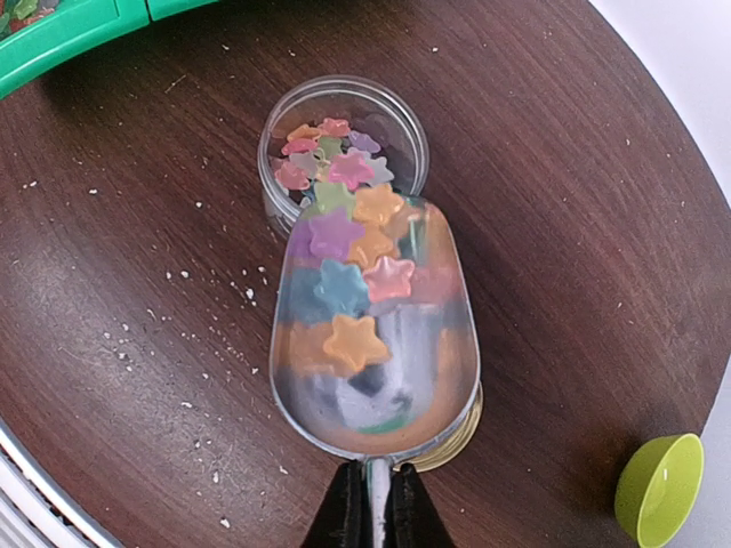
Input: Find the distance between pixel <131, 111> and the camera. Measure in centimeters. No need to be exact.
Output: 20 centimeters
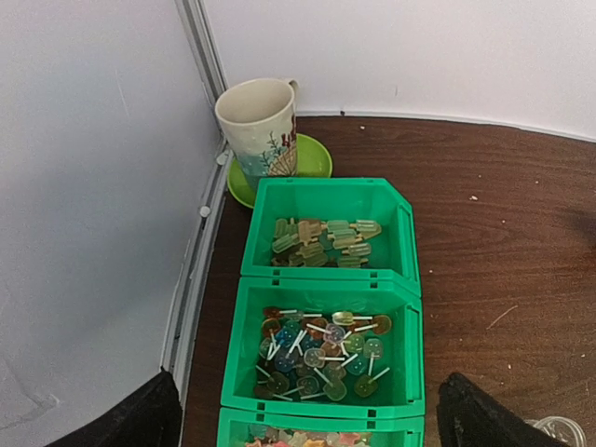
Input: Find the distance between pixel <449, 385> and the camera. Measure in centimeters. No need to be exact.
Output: 9 centimeters
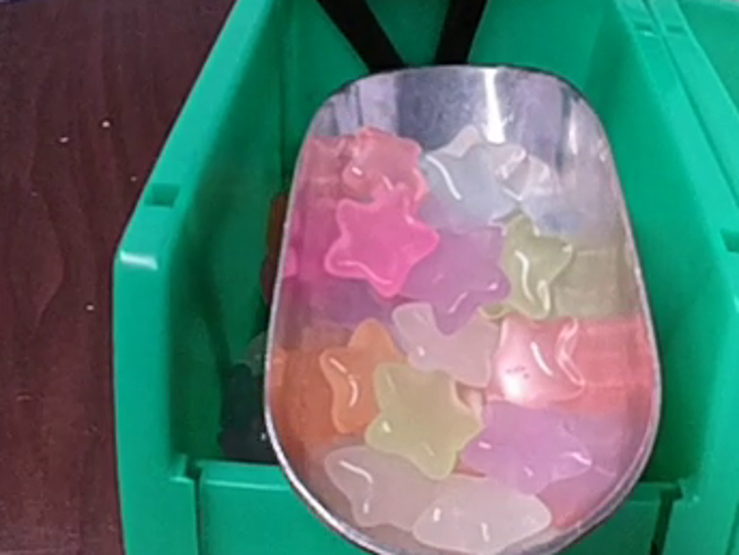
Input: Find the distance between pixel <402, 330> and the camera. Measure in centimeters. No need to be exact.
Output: 11 centimeters
